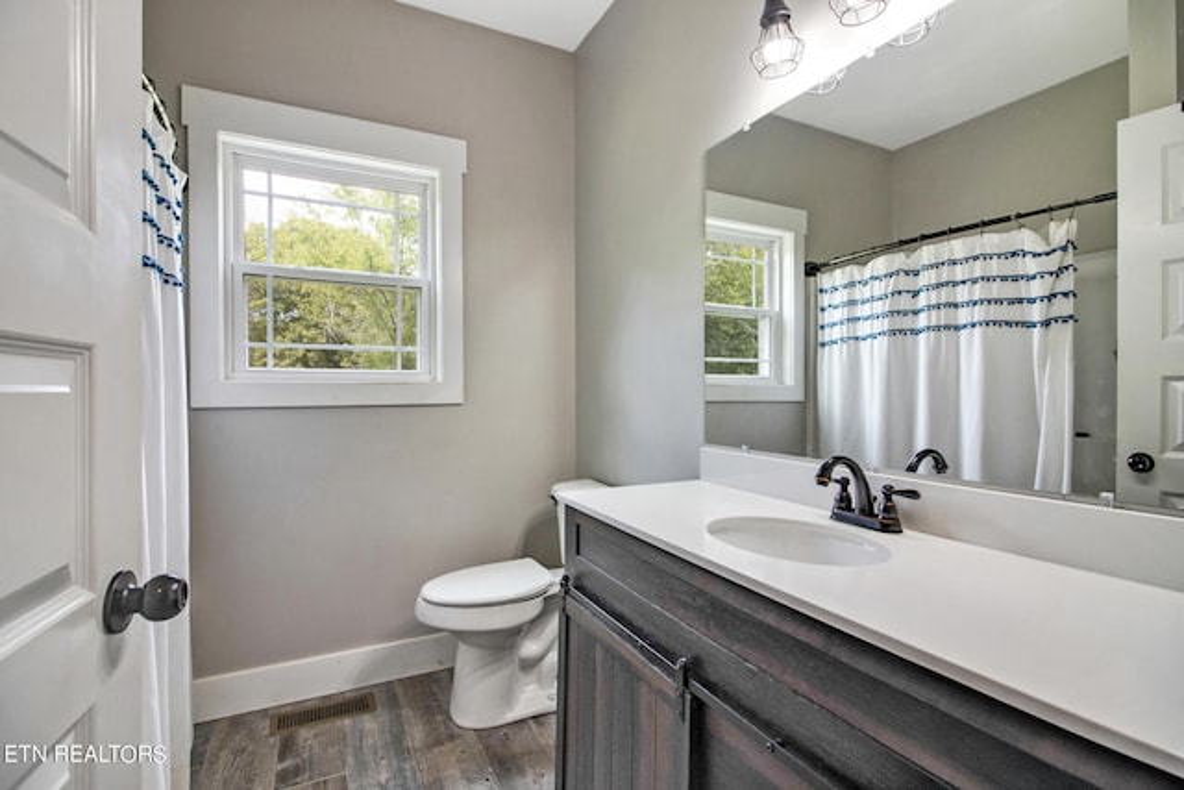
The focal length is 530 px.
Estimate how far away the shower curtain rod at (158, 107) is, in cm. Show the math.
Edges: (144, 74), (173, 134)
True span ≈ 18.5 cm
Span in the image = √((173 - 144)² + (134 - 74)²) = 67 px
Distance from the camera = focal length · true span / span in the image = 530 · 18.5 / 67 = 146.3 cm
